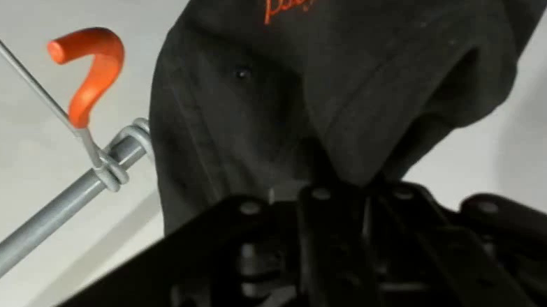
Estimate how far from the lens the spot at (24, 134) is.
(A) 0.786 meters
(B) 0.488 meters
(A) 0.786 meters
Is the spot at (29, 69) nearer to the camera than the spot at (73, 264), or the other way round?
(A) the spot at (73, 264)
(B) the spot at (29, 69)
(A) the spot at (73, 264)
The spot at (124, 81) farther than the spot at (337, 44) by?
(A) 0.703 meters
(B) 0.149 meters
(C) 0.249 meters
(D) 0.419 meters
(A) 0.703 meters
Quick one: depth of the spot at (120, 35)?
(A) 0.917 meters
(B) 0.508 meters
(A) 0.917 meters
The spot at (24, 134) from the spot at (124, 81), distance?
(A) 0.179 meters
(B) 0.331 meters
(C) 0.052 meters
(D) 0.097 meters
(A) 0.179 meters
